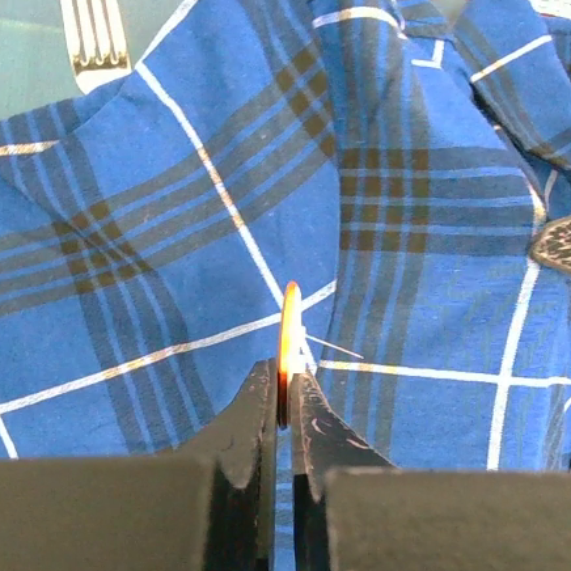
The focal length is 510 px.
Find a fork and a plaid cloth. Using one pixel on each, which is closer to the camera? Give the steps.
Fork: at (96, 38), depth ≈ 24.5 cm
Plaid cloth: at (87, 257), depth ≈ 20.7 cm
Compare the depths: 20.7 < 24.5
Closer to the camera: plaid cloth
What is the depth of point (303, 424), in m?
0.10
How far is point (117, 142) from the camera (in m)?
0.21
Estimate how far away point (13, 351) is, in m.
0.21
